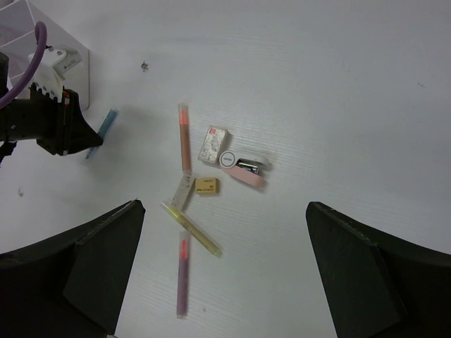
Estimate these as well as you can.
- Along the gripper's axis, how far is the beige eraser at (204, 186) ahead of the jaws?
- 16.2 cm
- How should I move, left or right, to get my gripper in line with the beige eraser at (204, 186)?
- left
